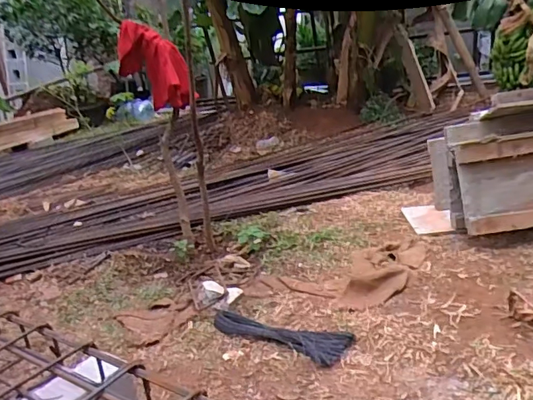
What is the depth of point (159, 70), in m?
1.710
